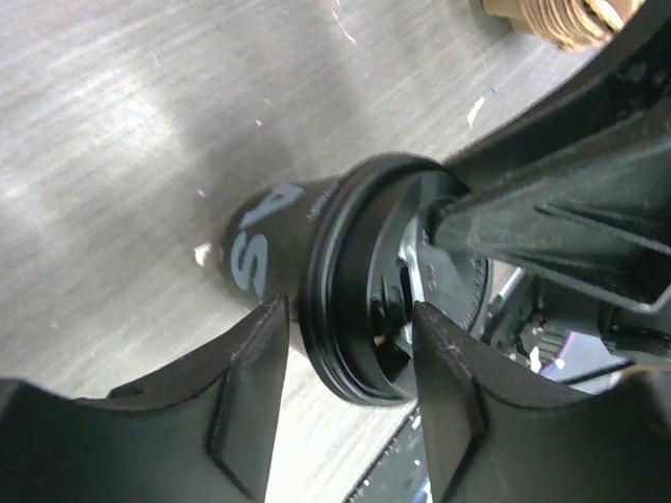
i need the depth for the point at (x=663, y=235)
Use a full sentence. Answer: The point at (x=663, y=235) is at a depth of 140 millimetres.
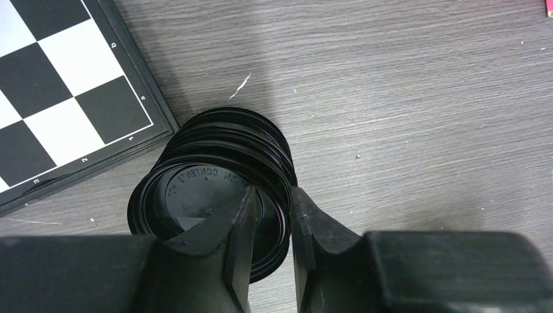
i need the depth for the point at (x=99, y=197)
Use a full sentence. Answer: The point at (x=99, y=197) is at a depth of 221 millimetres.
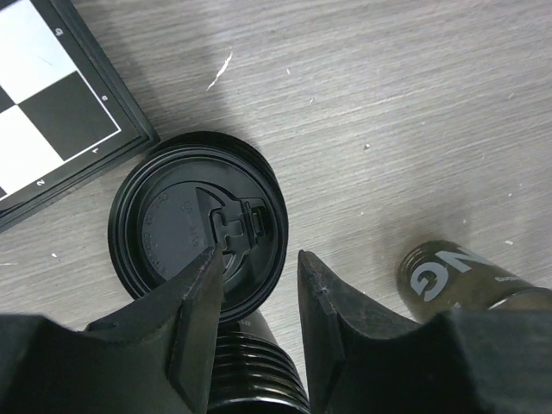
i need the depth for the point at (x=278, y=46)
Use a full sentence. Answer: The point at (x=278, y=46) is at a depth of 224 millimetres.
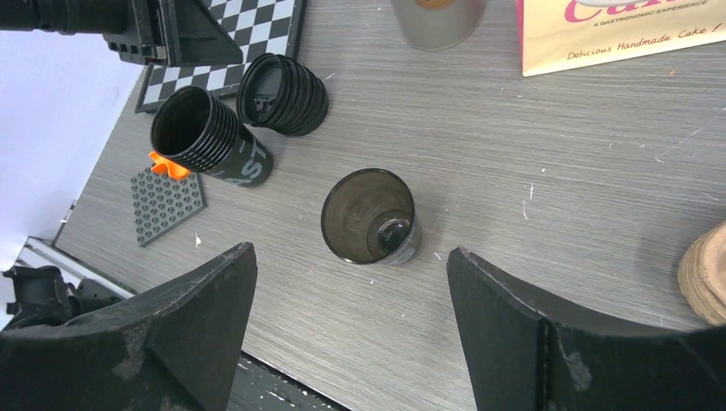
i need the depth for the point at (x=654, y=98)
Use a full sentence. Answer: The point at (x=654, y=98) is at a depth of 352 millimetres.
